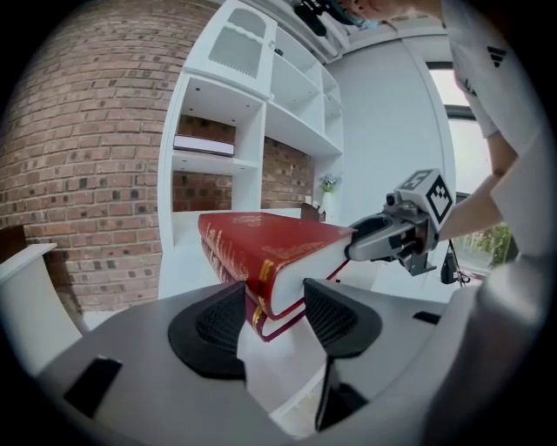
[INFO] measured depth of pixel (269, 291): 8.1 cm
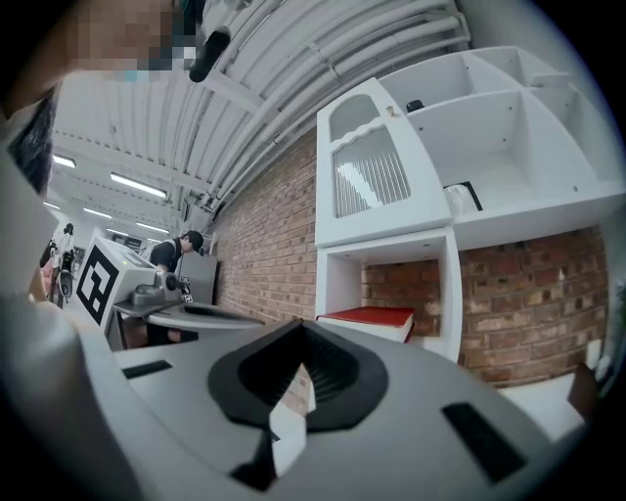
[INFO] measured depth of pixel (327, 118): 46.4 cm
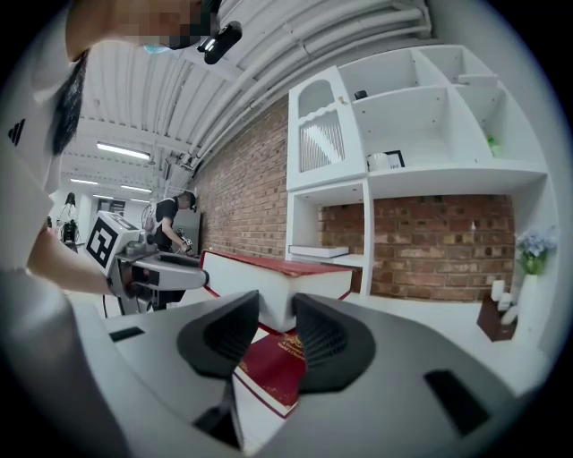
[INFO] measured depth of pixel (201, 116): 154.3 cm
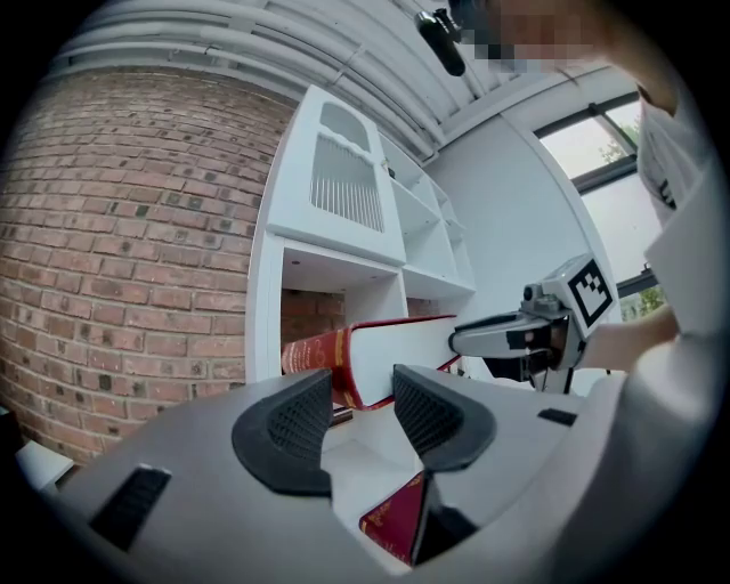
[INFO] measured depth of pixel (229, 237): 42.4 cm
